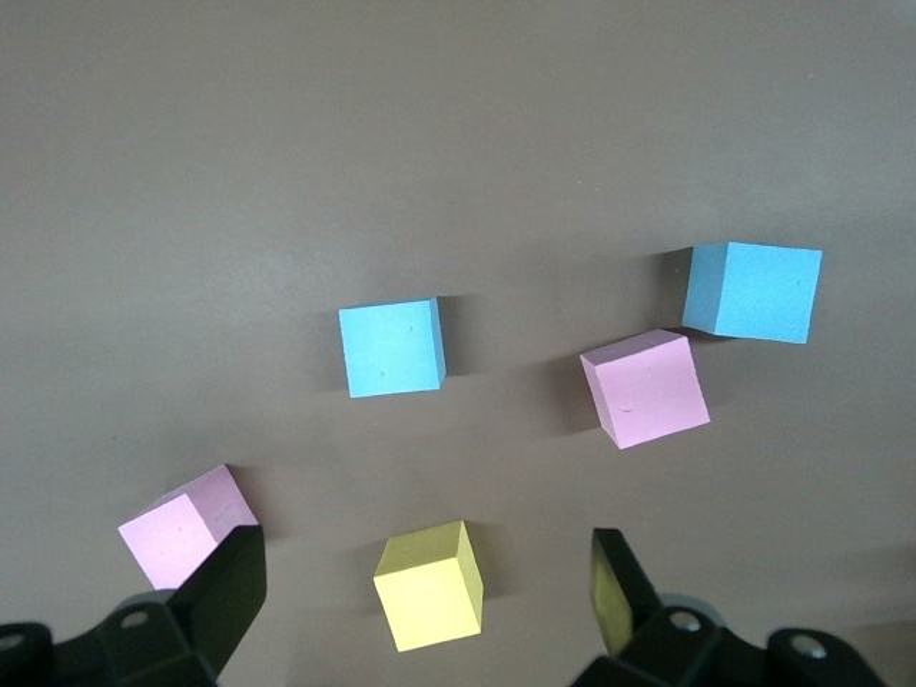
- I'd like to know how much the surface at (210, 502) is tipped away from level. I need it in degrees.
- ~89°
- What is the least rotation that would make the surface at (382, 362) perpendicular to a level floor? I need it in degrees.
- ~88°
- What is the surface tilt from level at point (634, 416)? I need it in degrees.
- ~1°
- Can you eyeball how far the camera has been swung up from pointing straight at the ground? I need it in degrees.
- ~8°
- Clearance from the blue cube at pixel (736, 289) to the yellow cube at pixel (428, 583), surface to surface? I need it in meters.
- ~0.22 m
